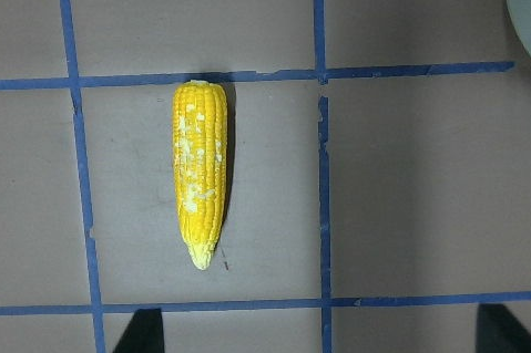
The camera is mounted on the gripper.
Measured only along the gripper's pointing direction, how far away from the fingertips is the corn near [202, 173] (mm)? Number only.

301

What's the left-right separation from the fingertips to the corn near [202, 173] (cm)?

8.1 left

